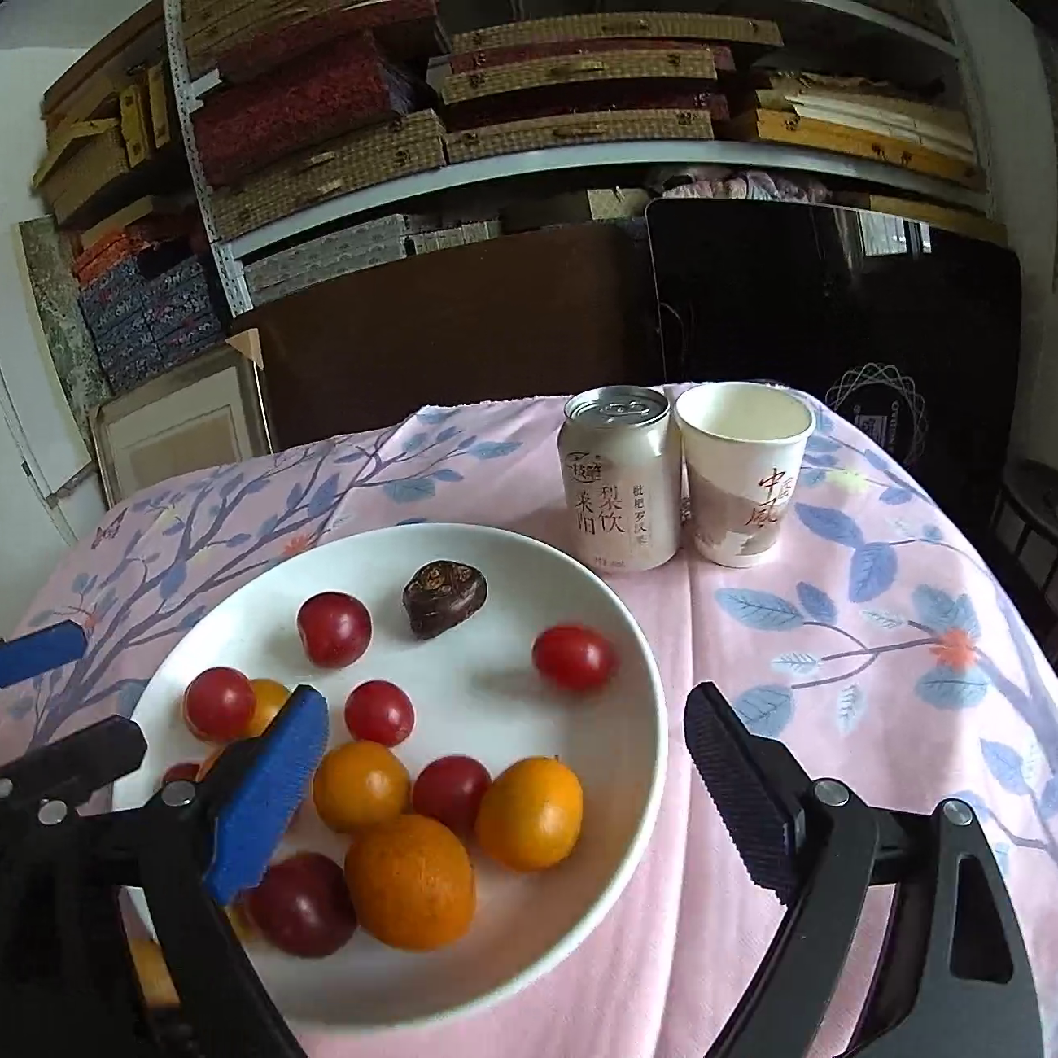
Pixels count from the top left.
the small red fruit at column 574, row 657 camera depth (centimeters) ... 19.5
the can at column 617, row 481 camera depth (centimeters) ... 23.4
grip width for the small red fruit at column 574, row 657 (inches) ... 1.3
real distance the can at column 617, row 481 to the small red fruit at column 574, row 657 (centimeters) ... 8.9
